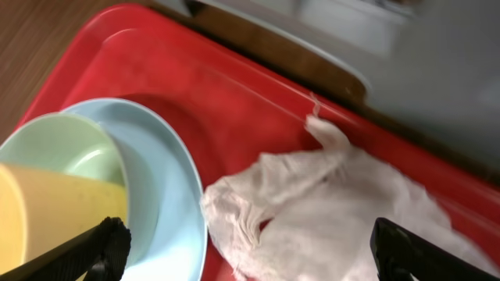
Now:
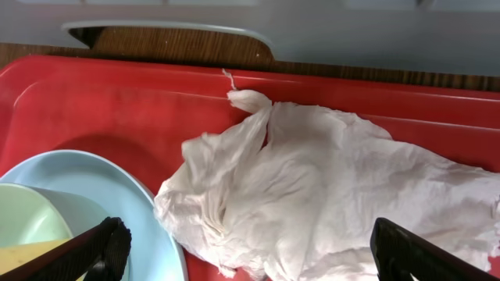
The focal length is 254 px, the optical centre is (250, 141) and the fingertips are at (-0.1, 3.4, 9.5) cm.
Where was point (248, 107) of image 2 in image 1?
[322, 139]
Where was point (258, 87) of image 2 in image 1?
[339, 123]
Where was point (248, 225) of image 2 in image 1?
[280, 247]
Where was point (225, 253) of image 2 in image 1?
[246, 260]
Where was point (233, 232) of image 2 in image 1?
[264, 247]
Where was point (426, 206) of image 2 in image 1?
out of view
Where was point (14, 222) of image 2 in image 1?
[72, 149]
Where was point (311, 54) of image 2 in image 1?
[403, 114]
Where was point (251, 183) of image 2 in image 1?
[299, 213]
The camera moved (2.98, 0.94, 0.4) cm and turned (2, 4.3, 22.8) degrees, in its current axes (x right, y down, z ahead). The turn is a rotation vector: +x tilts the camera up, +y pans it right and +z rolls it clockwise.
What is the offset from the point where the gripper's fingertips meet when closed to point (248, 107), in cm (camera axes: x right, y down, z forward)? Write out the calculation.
Match in image 1: (322, 139)
Lens distortion: small
Without the rotation = (322, 139) rotated by (-2, -4.3, -22.8) degrees = (298, 124)
Parallax in x = 298 - 248 = 50 px
Pixels from centre = 298 - 250 = 48 px
Depth = (focal length × move right - pixels from centre × move ahead) / parallax = (254 × 2.98 - 48 × 0.4) / 50 = (756.92 - 19.2) / 50 = 737.72 / 50 = 14.8 cm
Right of the camera = (x - centre x) × depth / focal length = (248 - 250) × 14.8 / 254 = -0.1 cm
Down from the camera = (y - centre y) × depth / focal length = (107 - 141) × 14.8 / 254 = -2.0 cm
From the fingertips = (right, down, depth) - fingertips = (-0.1, -2.0, 14.8) - (-0.1, 3.4, 9.5) = (0.0, -5.4, 5.3) cm
If I closed now, would that point be between the fingertips? no
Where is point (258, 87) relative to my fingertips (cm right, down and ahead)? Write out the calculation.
Match in image 1: (339, 123)
Lens distortion: small
Without the rotation = (339, 123) rotated by (-2, -4.3, -22.8) degrees = (307, 103)
Parallax in x = 307 - 258 = 49 px
Pixels from centre = 307 - 250 = 57 px
Depth = (focal length × move right - pixels from centre × move ahead) / parallax = (254 × 2.98 - 57 × 0.4) / 49 = (756.92 - 22.8) / 49 = 734.12 / 49 = 15.0 cm
Right of the camera = (x - centre x) × depth / focal length = (258 - 250) × 15.0 / 254 = 0.5 cm
Down from the camera = (y - centre y) × depth / focal length = (87 - 141) × 15.0 / 254 = -3.2 cm
From the fingertips = (right, down, depth) - fingertips = (0.5, -3.2, 15.0) - (-0.1, 3.4, 9.5) = (0.6, -6.6, 5.5) cm
If I closed now, would that point be between the fingertips? no
